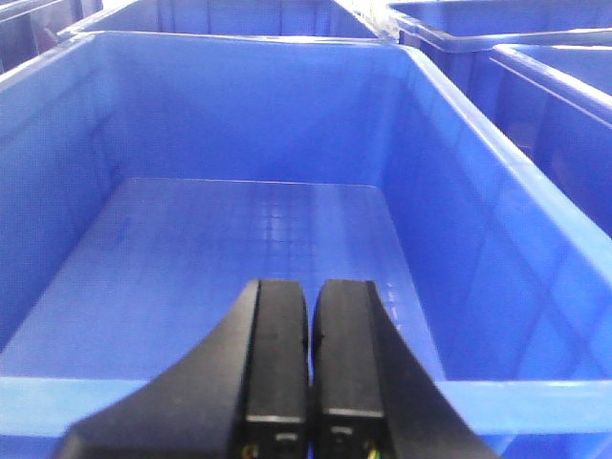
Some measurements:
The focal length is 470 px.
Estimate how far from the lens point <487, 342> is. [cm]

26.0

Camera-to-point <94, 387> range, in cm?

12.9

How far into the scene is point <331, 334>, counting from the camera, in cm?

9.3

